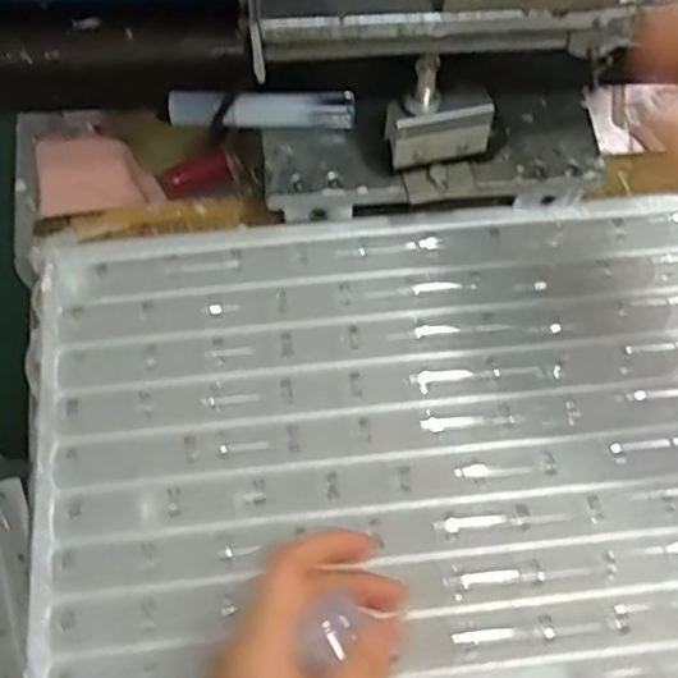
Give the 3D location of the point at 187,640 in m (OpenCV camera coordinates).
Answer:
(-0.072, 0.142, 0.343)

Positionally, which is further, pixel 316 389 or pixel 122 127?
pixel 122 127

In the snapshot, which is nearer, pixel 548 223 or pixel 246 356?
pixel 246 356

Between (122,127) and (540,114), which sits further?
(122,127)

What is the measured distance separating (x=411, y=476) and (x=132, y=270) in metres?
0.195

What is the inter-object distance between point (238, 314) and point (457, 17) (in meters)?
0.189

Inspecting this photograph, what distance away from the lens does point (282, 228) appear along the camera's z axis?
0.433 metres

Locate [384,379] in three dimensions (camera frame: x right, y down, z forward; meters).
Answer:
(0.025, 0.022, 0.398)

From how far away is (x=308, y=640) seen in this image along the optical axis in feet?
0.839

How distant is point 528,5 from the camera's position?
1.053ft

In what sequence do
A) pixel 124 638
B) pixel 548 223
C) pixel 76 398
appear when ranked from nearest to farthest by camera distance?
1. pixel 124 638
2. pixel 76 398
3. pixel 548 223

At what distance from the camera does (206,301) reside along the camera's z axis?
41.0 cm

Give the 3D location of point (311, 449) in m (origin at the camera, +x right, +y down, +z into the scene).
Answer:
(-0.014, 0.058, 0.379)

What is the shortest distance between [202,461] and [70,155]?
266 mm

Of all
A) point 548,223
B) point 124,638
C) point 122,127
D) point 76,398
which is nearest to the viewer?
point 124,638

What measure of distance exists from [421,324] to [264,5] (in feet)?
0.599

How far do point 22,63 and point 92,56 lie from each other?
0.125 feet

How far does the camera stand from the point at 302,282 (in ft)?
1.364

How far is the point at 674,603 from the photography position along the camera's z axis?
0.356 meters

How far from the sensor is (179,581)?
35.1 cm

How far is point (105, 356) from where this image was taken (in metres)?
0.391

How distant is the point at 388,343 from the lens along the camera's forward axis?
15.92 inches

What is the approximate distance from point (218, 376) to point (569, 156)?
24.1 centimetres
